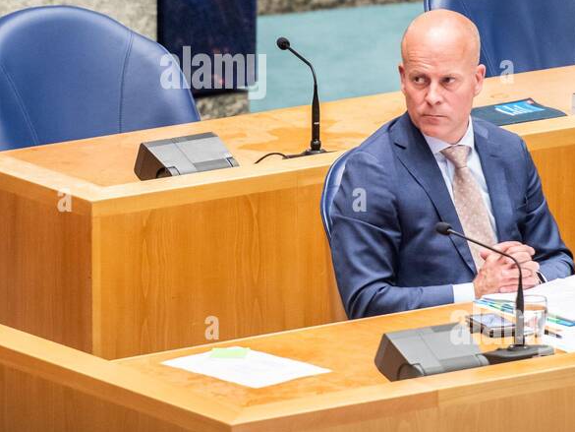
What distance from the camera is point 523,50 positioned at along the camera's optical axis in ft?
40.2

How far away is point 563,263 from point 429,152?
1.35 feet

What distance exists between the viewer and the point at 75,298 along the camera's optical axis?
356 inches

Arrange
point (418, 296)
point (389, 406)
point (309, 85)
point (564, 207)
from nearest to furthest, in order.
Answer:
point (389, 406), point (418, 296), point (564, 207), point (309, 85)

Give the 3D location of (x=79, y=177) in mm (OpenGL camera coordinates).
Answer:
(-468, 86, -9752)

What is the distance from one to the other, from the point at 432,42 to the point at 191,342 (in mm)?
1110

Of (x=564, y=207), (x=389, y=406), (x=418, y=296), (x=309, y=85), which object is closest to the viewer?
(x=389, y=406)

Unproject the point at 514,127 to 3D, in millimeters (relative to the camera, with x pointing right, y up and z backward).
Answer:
(533, 208, -10204)

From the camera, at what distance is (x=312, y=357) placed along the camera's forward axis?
306 inches

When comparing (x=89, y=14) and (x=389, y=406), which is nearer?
(x=389, y=406)

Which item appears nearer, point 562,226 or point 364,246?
point 364,246

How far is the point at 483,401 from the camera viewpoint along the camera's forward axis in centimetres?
657

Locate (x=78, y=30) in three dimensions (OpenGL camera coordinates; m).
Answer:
(-0.52, 0.46, -10.77)

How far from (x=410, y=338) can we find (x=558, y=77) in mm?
4375

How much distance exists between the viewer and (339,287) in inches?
339

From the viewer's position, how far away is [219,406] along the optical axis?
6.29 meters

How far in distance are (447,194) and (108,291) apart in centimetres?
78

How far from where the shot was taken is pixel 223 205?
9.33 m

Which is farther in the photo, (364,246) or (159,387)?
(364,246)

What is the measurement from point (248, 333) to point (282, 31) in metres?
9.52

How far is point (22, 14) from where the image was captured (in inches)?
420

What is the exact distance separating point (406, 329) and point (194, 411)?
1565 mm

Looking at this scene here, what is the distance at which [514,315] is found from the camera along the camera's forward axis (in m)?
7.70
